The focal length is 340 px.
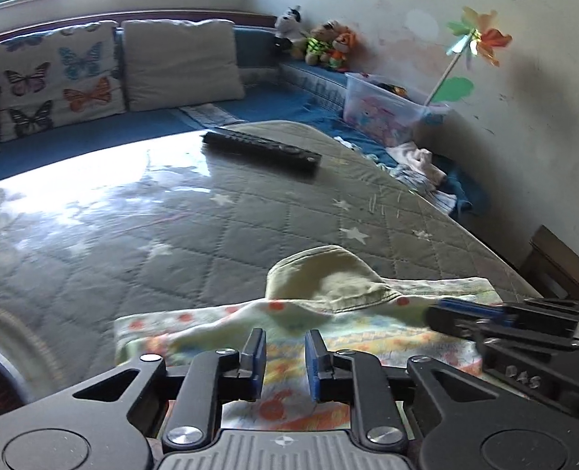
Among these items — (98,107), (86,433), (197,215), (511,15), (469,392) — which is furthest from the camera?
(98,107)

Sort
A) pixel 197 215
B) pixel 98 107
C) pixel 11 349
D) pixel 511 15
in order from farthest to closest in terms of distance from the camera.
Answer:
pixel 98 107, pixel 511 15, pixel 197 215, pixel 11 349

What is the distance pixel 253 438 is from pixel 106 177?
38.1 cm

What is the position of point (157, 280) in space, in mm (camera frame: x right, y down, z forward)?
(-105, 36, 257)

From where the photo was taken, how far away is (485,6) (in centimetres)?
104.5

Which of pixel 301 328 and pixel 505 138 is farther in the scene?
pixel 505 138

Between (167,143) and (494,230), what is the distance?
4.651 feet

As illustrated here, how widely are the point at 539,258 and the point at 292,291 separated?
1.186 m

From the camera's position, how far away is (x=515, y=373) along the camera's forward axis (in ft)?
0.426

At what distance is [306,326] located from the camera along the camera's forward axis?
21.4 centimetres

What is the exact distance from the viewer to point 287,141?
0.511 metres

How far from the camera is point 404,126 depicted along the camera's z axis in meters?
1.319

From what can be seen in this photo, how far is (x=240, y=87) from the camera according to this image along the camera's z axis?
1.681 metres

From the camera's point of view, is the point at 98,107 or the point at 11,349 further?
the point at 98,107

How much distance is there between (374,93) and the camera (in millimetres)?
1354

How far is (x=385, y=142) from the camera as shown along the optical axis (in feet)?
4.637

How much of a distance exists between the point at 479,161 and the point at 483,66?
1.418 feet

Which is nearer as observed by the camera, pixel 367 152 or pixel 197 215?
pixel 197 215

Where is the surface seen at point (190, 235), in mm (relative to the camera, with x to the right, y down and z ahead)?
(-91, 0, 306)

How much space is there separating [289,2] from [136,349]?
238.4cm

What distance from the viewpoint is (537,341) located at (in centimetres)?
13.7

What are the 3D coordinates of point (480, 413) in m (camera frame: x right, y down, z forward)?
(0.042, 0.038, 0.059)

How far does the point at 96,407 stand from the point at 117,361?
5.97 inches
